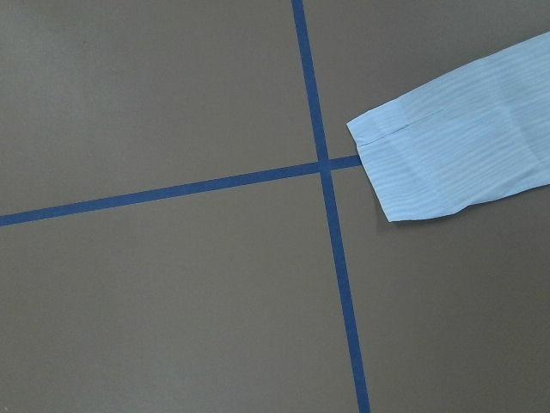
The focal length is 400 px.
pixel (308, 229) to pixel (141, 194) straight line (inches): 6
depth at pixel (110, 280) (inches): 15
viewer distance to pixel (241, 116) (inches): 14
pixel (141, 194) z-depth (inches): 15
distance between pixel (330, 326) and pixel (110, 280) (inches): 8
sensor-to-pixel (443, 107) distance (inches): 14
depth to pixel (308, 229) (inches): 14
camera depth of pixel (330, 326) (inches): 14
